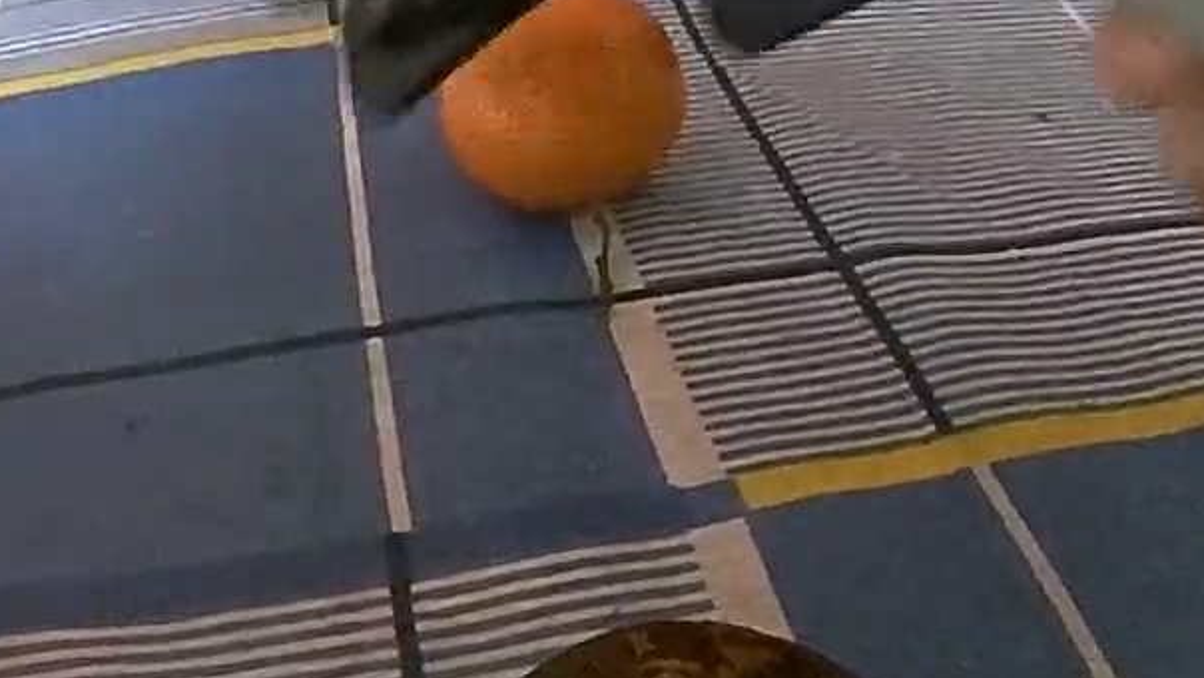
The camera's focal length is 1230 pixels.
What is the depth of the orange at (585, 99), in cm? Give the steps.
Real size ≈ 4.0 cm
Edges: (474, 186), (667, 37)
Size in pixels = √((667 - 474)² + (186 - 37)²) = 244 px
Distance = focal length × real size / size in pixels = 1230 × 4.0 / 244 = 20.2 cm
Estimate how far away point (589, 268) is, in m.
0.19
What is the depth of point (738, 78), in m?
0.24
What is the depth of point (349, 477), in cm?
16.1
